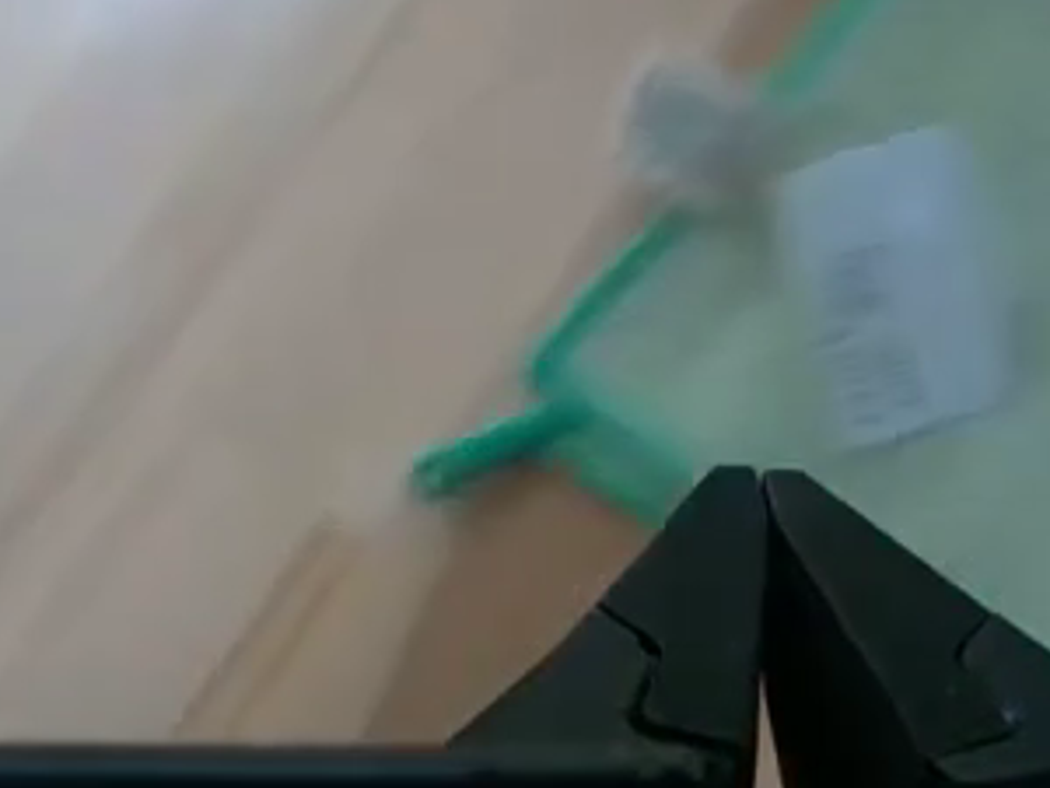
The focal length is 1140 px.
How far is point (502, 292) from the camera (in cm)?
23.2
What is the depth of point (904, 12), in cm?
23.3
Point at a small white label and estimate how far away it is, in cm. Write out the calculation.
Location: (887, 250)
Edge pixels: (862, 149), (940, 422)
Span in pixels = sqrt((940 - 862)**2 + (422 - 149)**2) = 284 px
True span ~ 5.6 cm
Depth = focal length * true span / span in pixels = 1140 * 5.6 / 284 = 22.5 cm
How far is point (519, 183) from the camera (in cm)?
23.8
